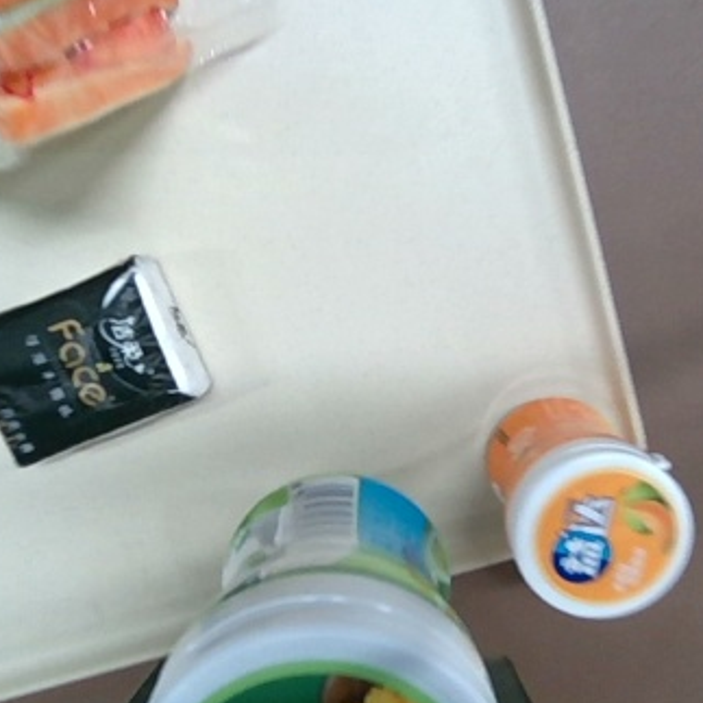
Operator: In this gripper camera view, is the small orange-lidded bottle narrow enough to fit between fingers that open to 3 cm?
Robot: no
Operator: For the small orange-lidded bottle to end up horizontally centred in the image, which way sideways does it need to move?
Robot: left
